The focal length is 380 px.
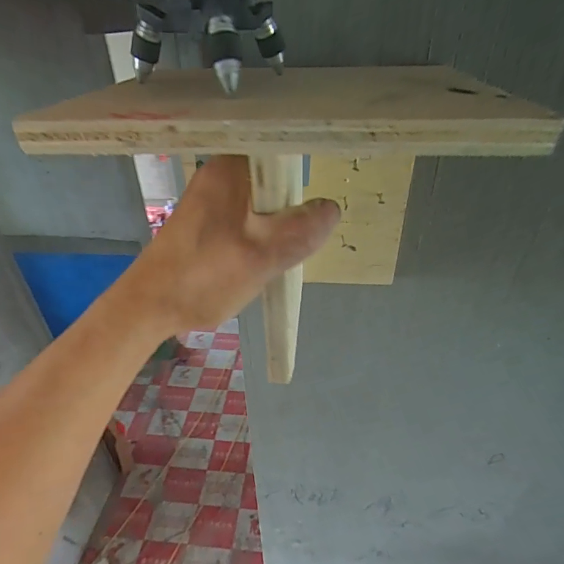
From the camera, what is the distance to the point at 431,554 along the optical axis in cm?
77.2

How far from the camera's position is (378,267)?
1.247 feet

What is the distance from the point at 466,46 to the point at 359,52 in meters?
0.078

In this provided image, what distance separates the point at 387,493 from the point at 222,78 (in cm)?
69.0

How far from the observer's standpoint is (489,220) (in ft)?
1.165

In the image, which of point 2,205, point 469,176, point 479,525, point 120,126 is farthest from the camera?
point 2,205

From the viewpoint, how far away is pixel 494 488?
2.027ft

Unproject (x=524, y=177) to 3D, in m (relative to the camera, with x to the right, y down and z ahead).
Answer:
(0.208, -0.089, 0.327)

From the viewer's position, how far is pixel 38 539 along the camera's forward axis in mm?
194

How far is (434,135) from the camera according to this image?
0.151 metres

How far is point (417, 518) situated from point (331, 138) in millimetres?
745

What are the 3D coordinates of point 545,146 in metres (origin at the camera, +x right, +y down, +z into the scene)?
(0.102, -0.052, 0.148)

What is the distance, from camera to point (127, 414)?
8.606 ft

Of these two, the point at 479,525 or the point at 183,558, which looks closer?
the point at 479,525

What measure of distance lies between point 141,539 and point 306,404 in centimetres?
202.8

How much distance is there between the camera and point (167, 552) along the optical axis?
77.60 inches

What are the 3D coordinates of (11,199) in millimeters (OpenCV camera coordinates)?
(-1544, -469, 2181)

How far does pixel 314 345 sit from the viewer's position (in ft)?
1.593

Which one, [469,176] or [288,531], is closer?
[469,176]

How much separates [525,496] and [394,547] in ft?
0.921

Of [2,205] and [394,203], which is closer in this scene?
[394,203]

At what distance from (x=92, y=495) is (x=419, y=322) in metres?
2.204

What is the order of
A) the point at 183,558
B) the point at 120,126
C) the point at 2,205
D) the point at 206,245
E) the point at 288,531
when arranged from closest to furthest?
the point at 120,126, the point at 206,245, the point at 288,531, the point at 183,558, the point at 2,205
